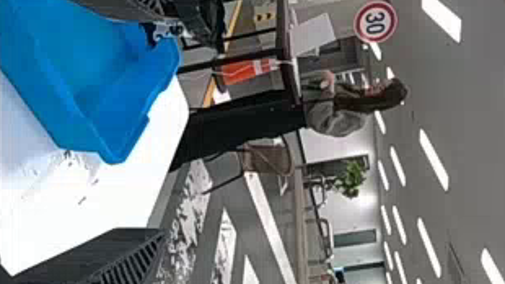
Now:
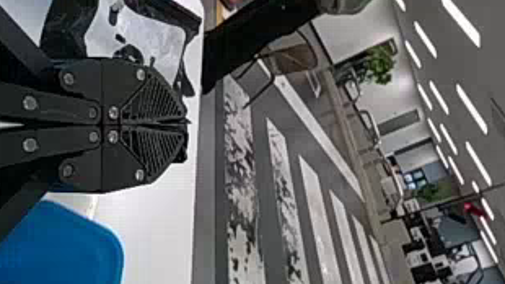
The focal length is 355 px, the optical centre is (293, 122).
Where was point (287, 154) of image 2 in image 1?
[234, 252]
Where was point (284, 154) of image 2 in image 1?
[230, 251]
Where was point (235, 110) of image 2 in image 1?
[193, 194]
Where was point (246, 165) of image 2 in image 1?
[185, 259]
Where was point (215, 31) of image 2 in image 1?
[202, 113]
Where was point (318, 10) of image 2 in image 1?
[306, 124]
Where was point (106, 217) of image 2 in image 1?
out of view
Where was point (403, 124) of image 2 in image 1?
[359, 241]
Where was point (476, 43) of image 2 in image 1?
[444, 185]
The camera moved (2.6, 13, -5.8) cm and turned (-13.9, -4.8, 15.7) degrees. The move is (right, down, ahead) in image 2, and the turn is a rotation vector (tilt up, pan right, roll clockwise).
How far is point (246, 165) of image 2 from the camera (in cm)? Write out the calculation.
Same point in image 1: (185, 259)
Lens distortion: small
Without the rotation = (185, 259) rotated by (13.9, 4.8, -15.7) degrees = (249, 184)
Parallax in y = 184 - 165 = 19 px
Pixels from centre = 184 - 122 = 62 px
Depth = (focal length * move down - pixels from centre * move ahead) / parallax = (355 * 13 - 62 * (-5.8)) / 19 = (4615 - (-359.6)) / 19 = 4974.6 / 19 = 261.8 cm
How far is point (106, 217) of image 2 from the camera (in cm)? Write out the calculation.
Same point in image 1: out of view, so can't triangulate
Estimated depth ~ 37.6 cm
